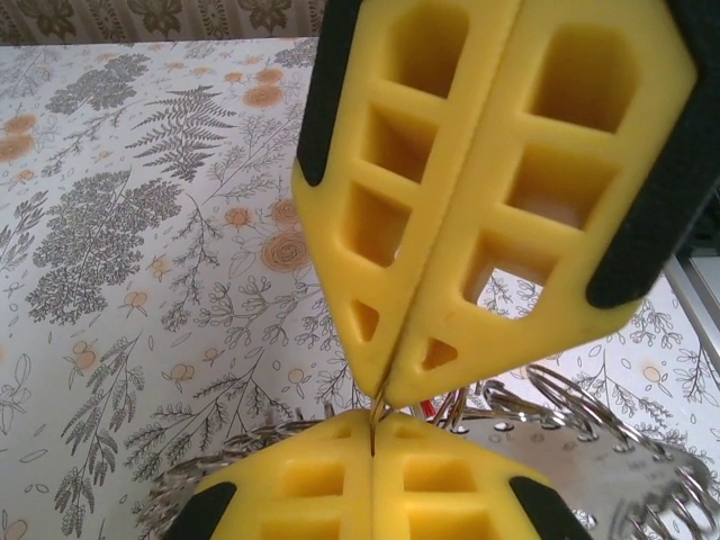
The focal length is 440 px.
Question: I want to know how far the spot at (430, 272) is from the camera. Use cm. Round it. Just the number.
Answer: 6

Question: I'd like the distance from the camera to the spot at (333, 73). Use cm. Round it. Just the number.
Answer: 6

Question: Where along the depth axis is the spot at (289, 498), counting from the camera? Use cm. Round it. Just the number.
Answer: 6

